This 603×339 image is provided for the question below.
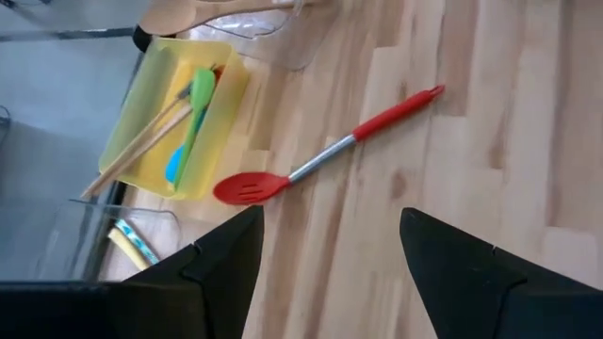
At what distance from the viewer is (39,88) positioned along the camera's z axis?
231.8 cm

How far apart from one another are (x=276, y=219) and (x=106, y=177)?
27.8cm

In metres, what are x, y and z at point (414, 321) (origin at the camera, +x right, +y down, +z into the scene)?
(0.125, 0.170, 0.344)

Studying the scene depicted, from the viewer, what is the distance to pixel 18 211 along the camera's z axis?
80.55 inches

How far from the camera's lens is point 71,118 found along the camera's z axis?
6.895ft

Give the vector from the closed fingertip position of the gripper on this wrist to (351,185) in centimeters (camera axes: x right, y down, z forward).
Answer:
(5.4, -0.1, 30.1)

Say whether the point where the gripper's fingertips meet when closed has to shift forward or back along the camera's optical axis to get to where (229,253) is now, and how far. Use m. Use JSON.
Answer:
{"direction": "back", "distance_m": 0.037}

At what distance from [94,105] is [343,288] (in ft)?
7.516

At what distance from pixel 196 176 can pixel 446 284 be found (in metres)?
0.437

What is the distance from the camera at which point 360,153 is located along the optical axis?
16.44 inches

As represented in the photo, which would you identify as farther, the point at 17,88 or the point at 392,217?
the point at 17,88

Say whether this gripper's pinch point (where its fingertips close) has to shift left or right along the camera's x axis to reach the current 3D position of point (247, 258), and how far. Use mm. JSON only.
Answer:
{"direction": "left", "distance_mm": 26}

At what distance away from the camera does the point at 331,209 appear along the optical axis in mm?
413

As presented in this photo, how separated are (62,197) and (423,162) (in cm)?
229.2

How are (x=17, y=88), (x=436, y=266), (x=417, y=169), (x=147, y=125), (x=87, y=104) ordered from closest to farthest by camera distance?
(x=436, y=266) < (x=417, y=169) < (x=147, y=125) < (x=87, y=104) < (x=17, y=88)

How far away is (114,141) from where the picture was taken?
509 mm

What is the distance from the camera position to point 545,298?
1.95 inches

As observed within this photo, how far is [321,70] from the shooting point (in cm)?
47.3

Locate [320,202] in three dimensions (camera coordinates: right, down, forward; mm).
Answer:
(23, 42, 420)

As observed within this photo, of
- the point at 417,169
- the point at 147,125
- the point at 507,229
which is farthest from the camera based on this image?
the point at 147,125

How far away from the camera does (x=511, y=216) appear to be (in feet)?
1.103

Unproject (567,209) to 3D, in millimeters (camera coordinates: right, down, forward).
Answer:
(280, 39, 320)

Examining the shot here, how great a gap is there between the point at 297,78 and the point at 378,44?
0.433 feet

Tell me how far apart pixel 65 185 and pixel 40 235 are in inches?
13.53

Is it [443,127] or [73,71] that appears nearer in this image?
[443,127]

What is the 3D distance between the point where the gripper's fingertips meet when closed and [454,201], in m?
0.303

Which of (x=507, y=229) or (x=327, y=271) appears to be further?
(x=327, y=271)
